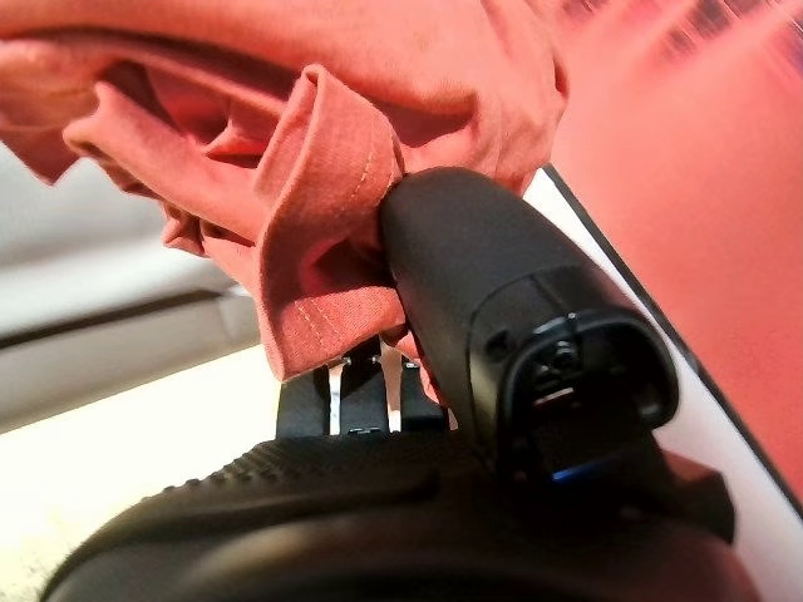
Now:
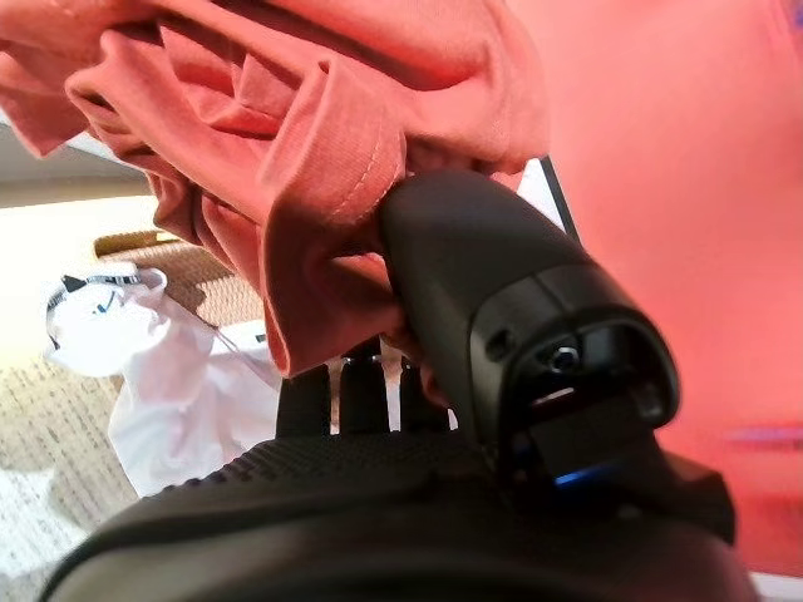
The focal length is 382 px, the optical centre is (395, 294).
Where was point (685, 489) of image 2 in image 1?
on the gripper
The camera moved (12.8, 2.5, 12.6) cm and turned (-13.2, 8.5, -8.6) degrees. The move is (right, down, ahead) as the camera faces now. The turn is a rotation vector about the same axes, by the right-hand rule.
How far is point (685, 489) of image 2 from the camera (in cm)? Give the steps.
Match in image 1: it moves with the camera, so can't triangulate
Depth ≈ 5.1 cm
